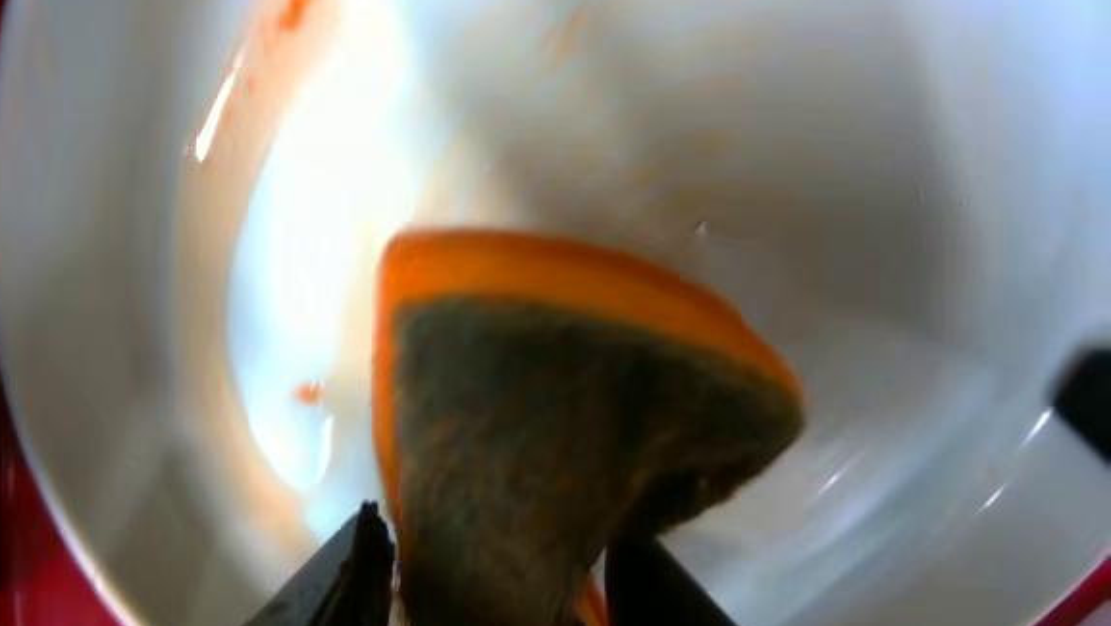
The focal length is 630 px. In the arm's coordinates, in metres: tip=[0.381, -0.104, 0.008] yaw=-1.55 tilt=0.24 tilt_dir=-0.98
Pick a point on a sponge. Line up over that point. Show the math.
Sponge: pixel (551, 418)
Spot straight below the gripper: (490, 544)
Offset right in the image: about 0.009 m
Offset up in the image: about 0.019 m
Image right, in the arm's axes = (cos(yaw), sin(yaw)) = (cos(-1.55), sin(-1.55)) = (0.021, -1.000)
Image up, in the arm's axes = (-sin(yaw), cos(yaw)) = (1.000, 0.021)
Move = offset right * image right + offset up * image up = 0.009 * (0.021, -1.000) + 0.019 * (1.000, 0.021) = (0.019, -0.009) m
Goal = tip + move = (0.381, -0.104) + (0.019, -0.009) = (0.400, -0.113) m
Length of the move = sqrt(0.019^2 + (-0.009)^2) = 0.021 m
Already lined up (within 0.02 m)? 0.021 >= 0.02, so no
